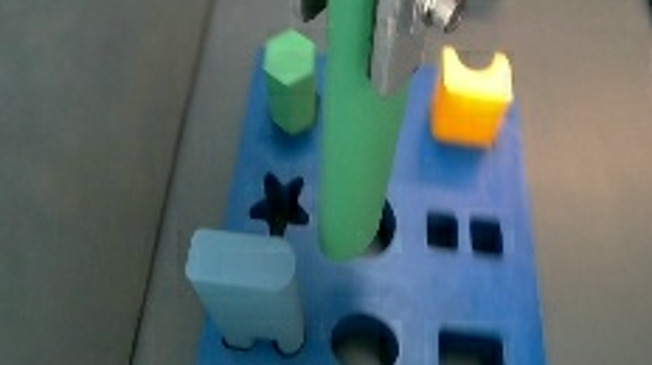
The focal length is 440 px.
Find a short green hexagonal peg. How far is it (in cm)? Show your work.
Pixel: (290, 60)
Edges: (268, 82), (313, 82)
Apparent size = 313 - 268 = 45 px
Physical size: about 3.4 cm
Distance = focal length * physical size / apparent size = 440 * 3.4 / 45 = 33.2 cm
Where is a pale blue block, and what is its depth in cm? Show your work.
Pixel: (248, 287)
Edges: (198, 292), (299, 292)
Apparent size = 299 - 198 = 101 px
Physical size: about 5.1 cm
Distance = focal length * physical size / apparent size = 440 * 5.1 / 101 = 22.2 cm
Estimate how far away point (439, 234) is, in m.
0.350
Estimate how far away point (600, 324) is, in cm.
34.4
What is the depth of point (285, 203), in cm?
35.6
